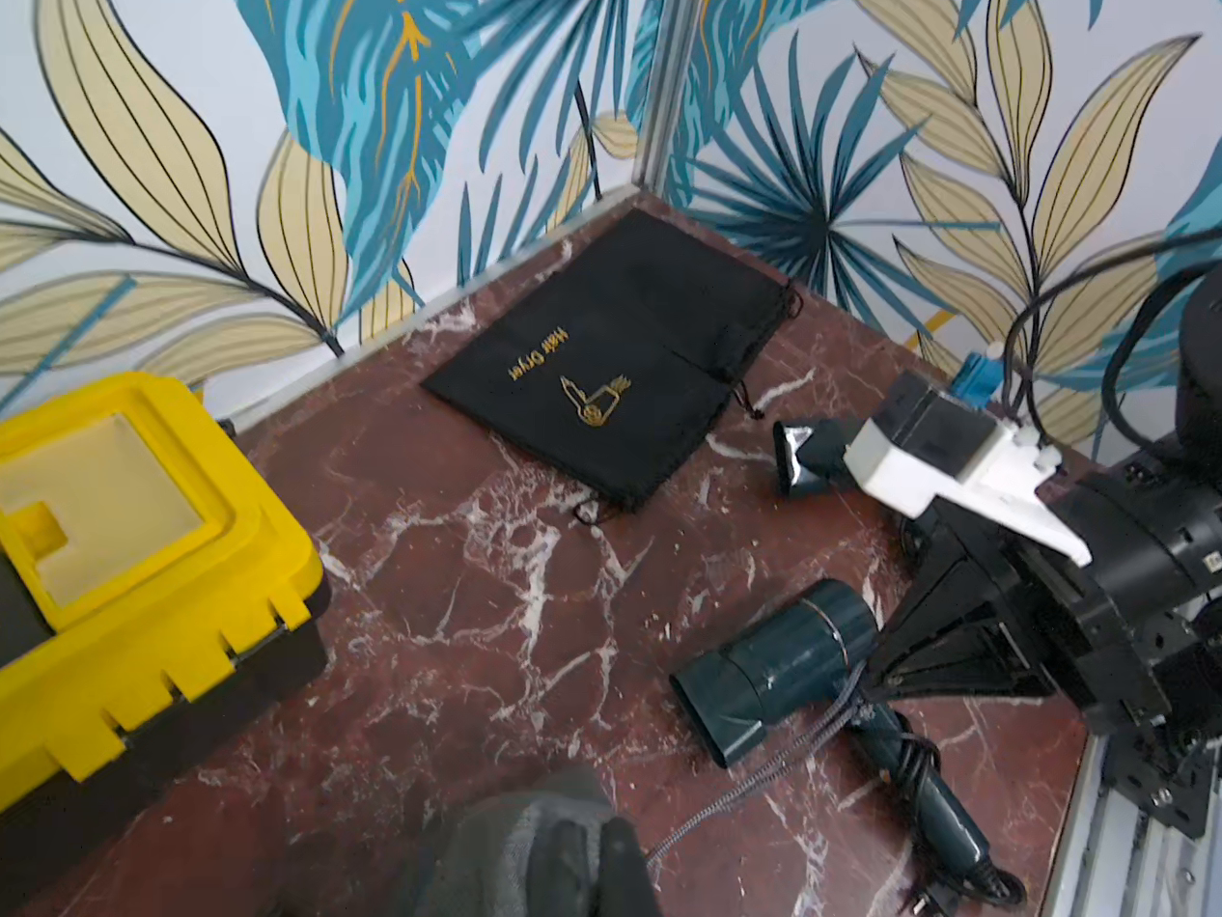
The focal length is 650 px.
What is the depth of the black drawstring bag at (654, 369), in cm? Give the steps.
Real size: about 24.6 cm
Edge pixels: (536, 288), (720, 414)
Size in the image = sqrt((720 - 536)^2 + (414 - 288)^2) = 223 px
Depth = focal length * real size / size in the image = 650 * 24.6 / 223 = 71.7 cm
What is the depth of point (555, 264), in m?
0.790
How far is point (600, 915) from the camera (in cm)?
7.6
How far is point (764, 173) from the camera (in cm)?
85.8
